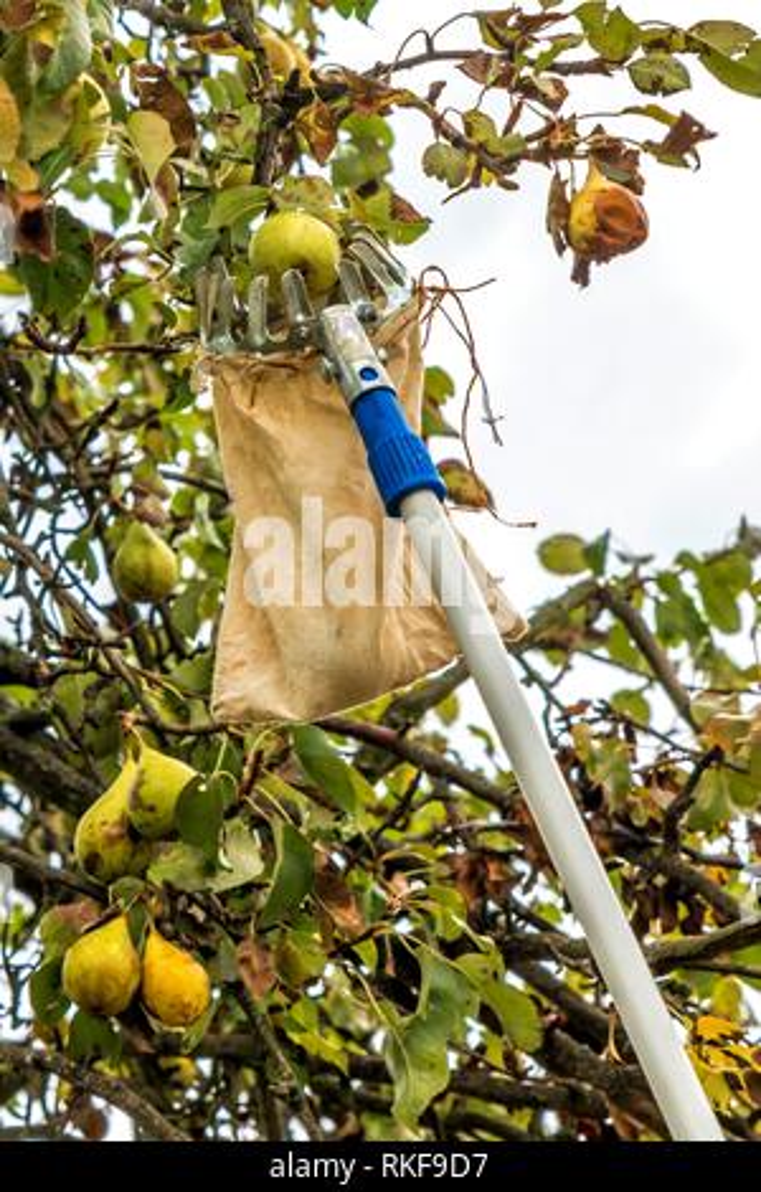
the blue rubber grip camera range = 1.8 m.
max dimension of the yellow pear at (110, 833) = 0.1 m.
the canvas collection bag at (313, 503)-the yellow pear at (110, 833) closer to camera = The canvas collection bag.
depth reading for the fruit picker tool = 1.8 m.
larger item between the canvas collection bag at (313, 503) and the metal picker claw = The canvas collection bag.
